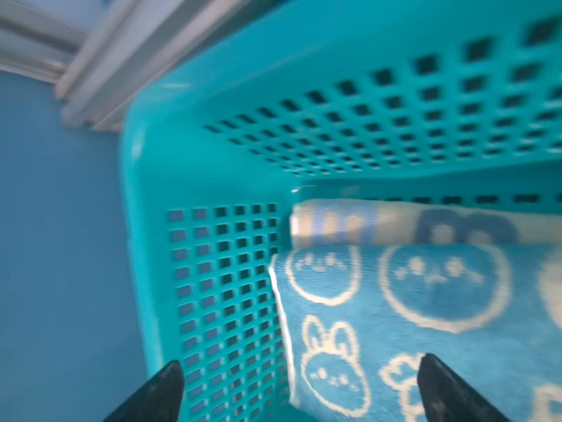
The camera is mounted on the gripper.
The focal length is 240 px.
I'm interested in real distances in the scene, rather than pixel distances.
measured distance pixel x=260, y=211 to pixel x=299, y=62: 0.117m
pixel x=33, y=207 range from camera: 0.209m
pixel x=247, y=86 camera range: 0.094m
